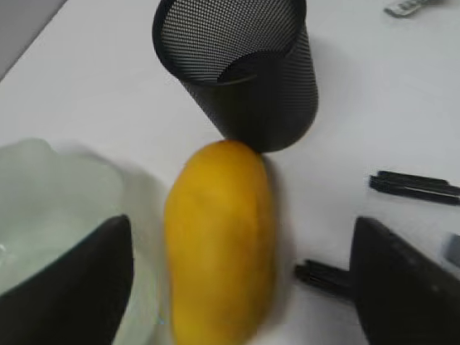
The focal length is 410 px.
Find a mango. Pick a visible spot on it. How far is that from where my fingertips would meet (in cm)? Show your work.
Where the fingertips would meet: pixel (239, 257), depth ≈ 12.0 cm
Mango: pixel (218, 243), depth ≈ 20.9 cm
Forward = object depth - fingertip depth = 20.9 - 12.0 = 8.9 cm
Right of the fingertips ≈ -0.9 cm
Down from the fingertips ≈ 1.9 cm
Total distance = √(forward² + right² + down²) = √(8.9² + (-0.9)² + 1.9²) = 9.1 cm
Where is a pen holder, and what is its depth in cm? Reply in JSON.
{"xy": [239, 52], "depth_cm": 29.3}
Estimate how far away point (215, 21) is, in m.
0.255
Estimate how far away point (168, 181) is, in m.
0.292
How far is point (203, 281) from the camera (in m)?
0.206
